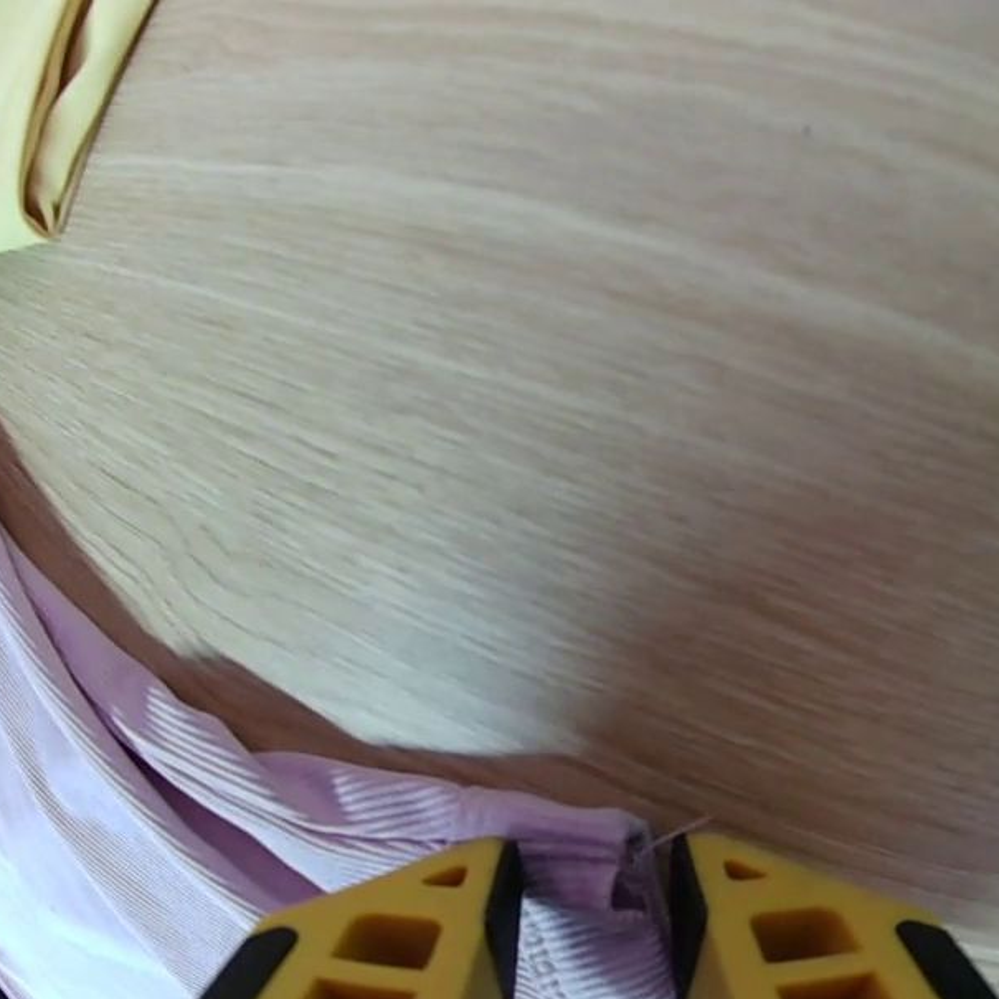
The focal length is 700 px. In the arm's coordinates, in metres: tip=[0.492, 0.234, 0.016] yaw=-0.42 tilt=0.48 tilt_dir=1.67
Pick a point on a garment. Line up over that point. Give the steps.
Garment: pixel (111, 838)
Spot straight below the gripper: (607, 861)
Offset right in the picture ≈ -0.138 m
Offset up in the picture ≈ -0.039 m, ignoring height (the point only appears above the landing spot because of the viewpoint)
Picture right, in the arm's axes = (cos(yaw), sin(yaw)) = (cos(-0.42), sin(-0.42)) = (0.913, -0.408)
Picture up, in the arm's axes = (-sin(yaw), cos(yaw)) = (0.408, 0.913)
Move = offset right * picture right + offset up * picture up = -0.138 * (0.913, -0.408) + (-0.039) * (0.408, 0.913) = (-0.142, 0.021) m
New position = tip + move = (0.492, 0.234) + (-0.142, 0.021) = (0.350, 0.255) m
Distance to move = sqrt((-0.142)^2 + 0.021^2) = 0.144 m
Lined up before moving (within 0.02 m)? 0.144 >= 0.02, so no
